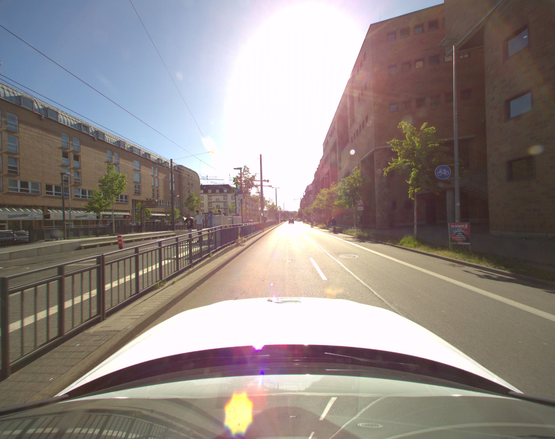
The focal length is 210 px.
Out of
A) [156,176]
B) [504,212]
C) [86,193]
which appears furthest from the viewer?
[156,176]

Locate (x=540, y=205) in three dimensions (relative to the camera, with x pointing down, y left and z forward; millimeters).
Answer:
(-640, -12807, 10264)

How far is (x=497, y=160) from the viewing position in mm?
12161

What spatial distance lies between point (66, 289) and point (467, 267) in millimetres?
9279

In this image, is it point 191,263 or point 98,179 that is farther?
point 98,179

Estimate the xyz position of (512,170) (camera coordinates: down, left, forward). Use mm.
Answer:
(-2616, -12785, 11497)

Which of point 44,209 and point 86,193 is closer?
point 44,209

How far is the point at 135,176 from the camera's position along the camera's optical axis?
47.7 meters

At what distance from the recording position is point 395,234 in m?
16.4

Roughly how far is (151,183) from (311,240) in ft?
172

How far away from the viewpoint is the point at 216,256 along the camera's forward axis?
756cm

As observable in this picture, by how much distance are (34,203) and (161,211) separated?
2783cm

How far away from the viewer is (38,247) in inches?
410

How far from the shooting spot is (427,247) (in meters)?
9.66

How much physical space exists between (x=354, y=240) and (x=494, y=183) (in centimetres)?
877

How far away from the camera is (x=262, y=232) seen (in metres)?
22.0

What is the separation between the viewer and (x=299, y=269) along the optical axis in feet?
21.3

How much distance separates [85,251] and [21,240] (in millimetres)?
4313

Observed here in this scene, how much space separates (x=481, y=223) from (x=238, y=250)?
72.3 feet

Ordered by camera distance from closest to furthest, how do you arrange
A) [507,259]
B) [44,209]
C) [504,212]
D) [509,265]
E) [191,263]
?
[191,263] → [509,265] → [507,259] → [504,212] → [44,209]

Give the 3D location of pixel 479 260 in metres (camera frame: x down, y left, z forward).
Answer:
(1.41, -6.77, 7.08)

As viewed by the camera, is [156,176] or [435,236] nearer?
[435,236]

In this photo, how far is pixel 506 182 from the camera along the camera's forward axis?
11.6m
